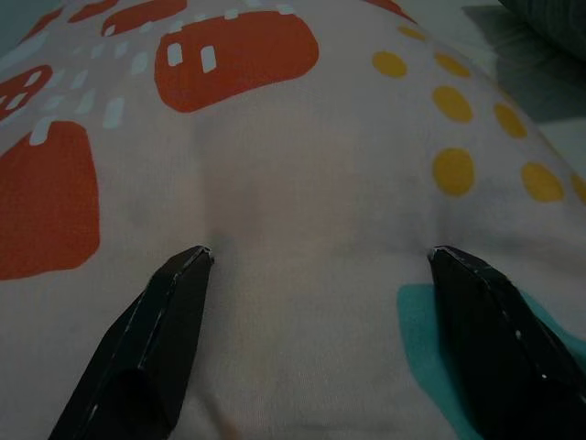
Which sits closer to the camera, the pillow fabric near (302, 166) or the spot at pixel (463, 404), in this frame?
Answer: The spot at pixel (463, 404) is closer to the camera.
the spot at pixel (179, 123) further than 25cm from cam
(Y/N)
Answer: N.
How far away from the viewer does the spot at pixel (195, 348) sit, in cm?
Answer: The depth is 9.3cm.
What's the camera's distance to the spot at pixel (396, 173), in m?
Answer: Its depth is about 0.112m.
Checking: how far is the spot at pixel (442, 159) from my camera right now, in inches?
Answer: 4.6in from the camera.
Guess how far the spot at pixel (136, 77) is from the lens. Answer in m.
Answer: 0.146m, roughly.
